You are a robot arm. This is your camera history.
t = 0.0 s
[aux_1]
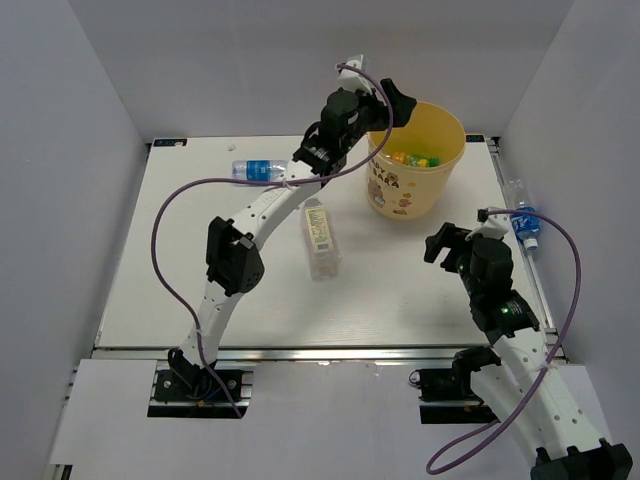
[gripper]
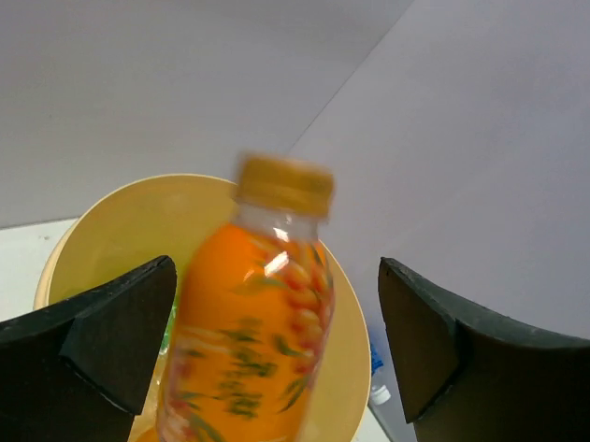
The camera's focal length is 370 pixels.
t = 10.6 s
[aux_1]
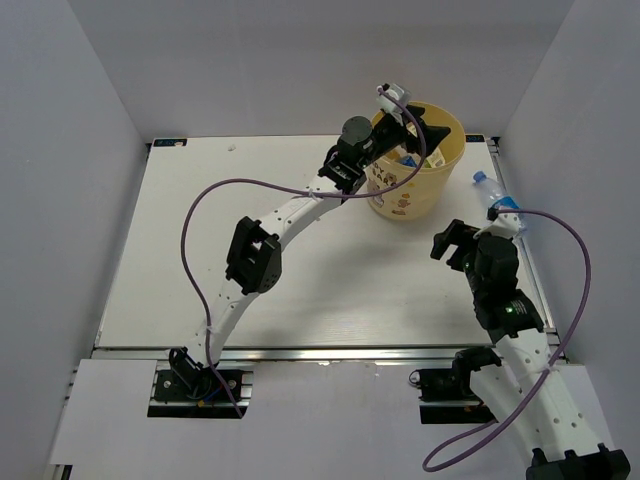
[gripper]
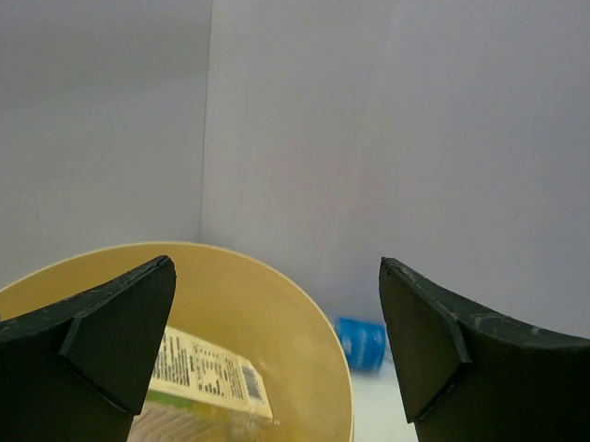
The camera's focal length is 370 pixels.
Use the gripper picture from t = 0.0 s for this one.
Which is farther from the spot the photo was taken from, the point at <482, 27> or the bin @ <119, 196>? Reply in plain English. Between the point at <482, 27> and the bin @ <119, 196>, the object deeper in the scene is the point at <482, 27>.
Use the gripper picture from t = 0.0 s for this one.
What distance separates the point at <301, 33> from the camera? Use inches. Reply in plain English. Looking through the camera, the point at <301, 33> is about 17.1 inches away.
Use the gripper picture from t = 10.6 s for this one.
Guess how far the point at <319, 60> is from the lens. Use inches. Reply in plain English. The distance from the camera to the point at <319, 60> is 18.0 inches.
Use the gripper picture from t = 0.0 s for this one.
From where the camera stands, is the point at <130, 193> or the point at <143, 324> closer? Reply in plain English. In the comparison between the point at <130, 193> and the point at <143, 324>, the closer to the camera is the point at <143, 324>.
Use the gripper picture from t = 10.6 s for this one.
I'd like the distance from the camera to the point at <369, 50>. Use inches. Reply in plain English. The distance between the lens and the point at <369, 50> is 16.9 inches.
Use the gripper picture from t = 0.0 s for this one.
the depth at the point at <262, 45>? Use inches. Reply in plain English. The depth of the point at <262, 45> is 16.3 inches.
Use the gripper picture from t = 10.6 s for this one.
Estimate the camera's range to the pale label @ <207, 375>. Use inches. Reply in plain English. The estimated depth of the pale label @ <207, 375> from the camera is 9.8 inches.
